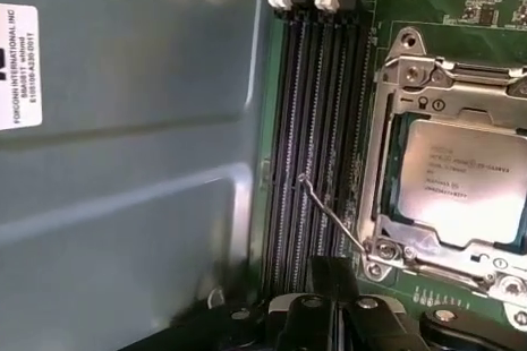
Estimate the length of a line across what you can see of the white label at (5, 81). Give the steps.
Actual size ≈ 3.0 cm
Opposite edges: (0, 3), (9, 128)
Size in the image = sqrt((9 - 0)^2 + (128 - 3)^2) = 125 px
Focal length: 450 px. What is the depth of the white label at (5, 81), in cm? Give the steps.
Depth = focal length * actual size / size in the image = 450 * 3.0 / 125 = 10.8 cm
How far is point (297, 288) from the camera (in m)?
0.202
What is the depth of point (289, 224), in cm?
20.1
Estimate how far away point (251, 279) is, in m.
0.215
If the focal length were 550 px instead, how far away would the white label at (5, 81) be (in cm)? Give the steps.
Depth = focal length * actual size / size in the image = 550 * 3.0 / 125 = 13.2 cm
